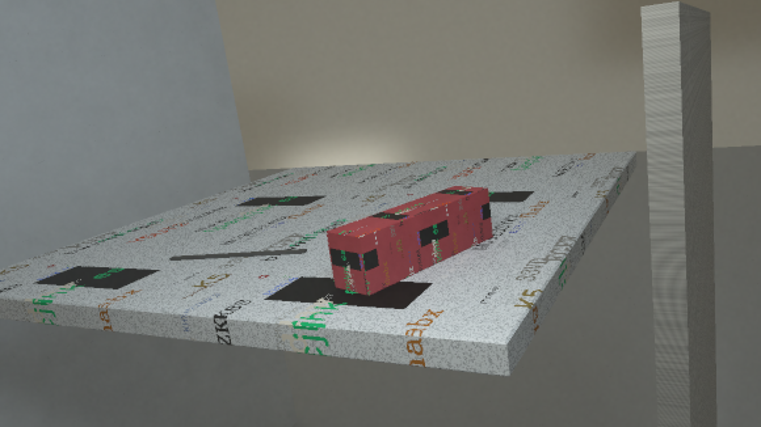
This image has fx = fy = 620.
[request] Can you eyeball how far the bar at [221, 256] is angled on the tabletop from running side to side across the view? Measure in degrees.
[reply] 16
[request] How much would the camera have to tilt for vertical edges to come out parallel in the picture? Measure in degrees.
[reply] 13
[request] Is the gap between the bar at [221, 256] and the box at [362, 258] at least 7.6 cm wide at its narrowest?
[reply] Yes.
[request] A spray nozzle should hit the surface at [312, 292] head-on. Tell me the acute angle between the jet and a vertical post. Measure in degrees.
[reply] 0
